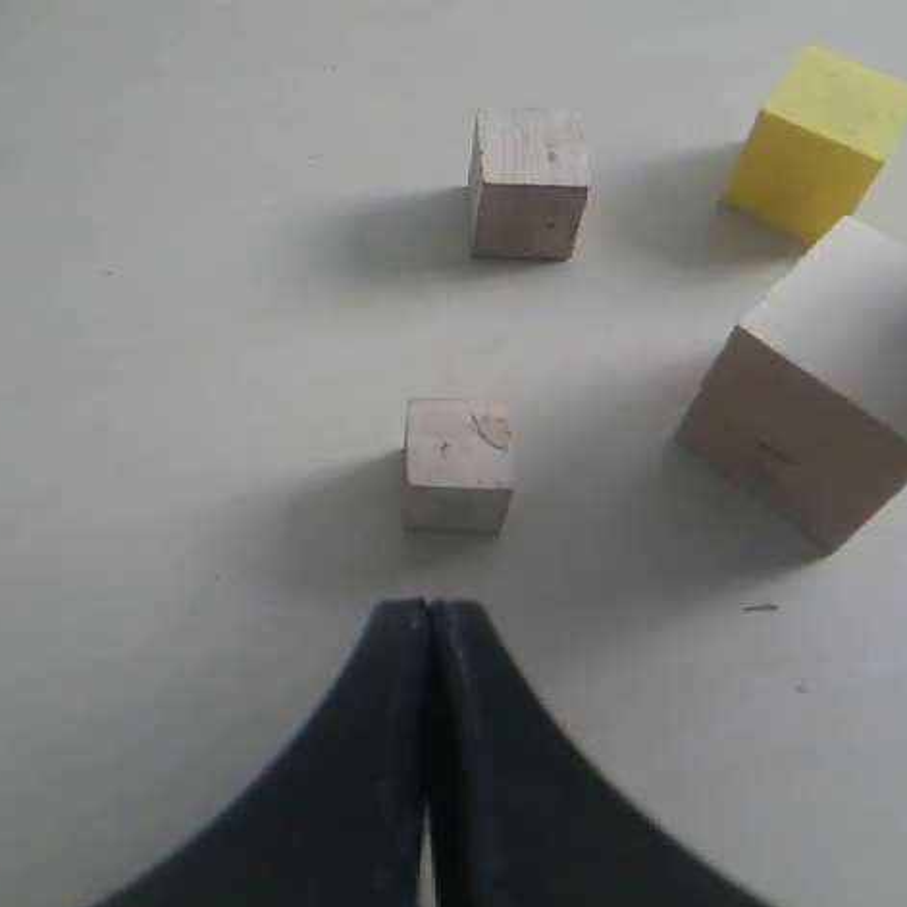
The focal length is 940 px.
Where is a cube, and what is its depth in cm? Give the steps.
Position in the image: (827, 129)
Edges: (759, 114), (877, 174)
Apparent size = √((877 − 759)² + (174 − 114)²) = 132 px
True size ≈ 5.9 cm
Distance from the camera = focal length × true size ÷ apparent size = 940 × 5.9 ÷ 132 = 42.0 cm
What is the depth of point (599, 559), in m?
0.38
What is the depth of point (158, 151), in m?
0.48
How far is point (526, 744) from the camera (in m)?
0.08
